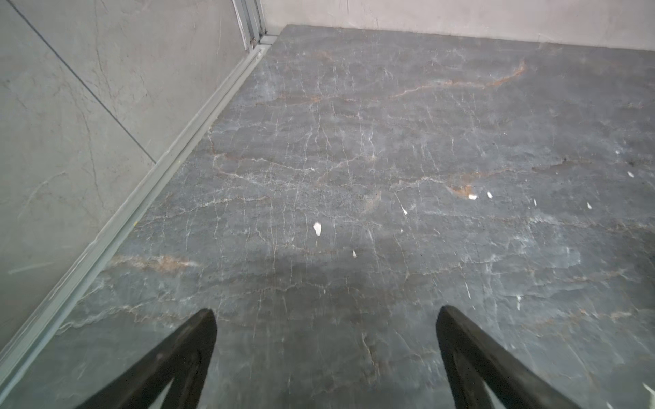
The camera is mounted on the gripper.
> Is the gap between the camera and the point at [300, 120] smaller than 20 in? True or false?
true
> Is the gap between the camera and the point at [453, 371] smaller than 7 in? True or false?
true
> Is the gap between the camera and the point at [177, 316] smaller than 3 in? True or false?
false
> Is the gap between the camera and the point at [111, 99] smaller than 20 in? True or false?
true
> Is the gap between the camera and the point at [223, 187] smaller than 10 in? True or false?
true
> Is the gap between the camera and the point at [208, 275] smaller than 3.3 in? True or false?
false
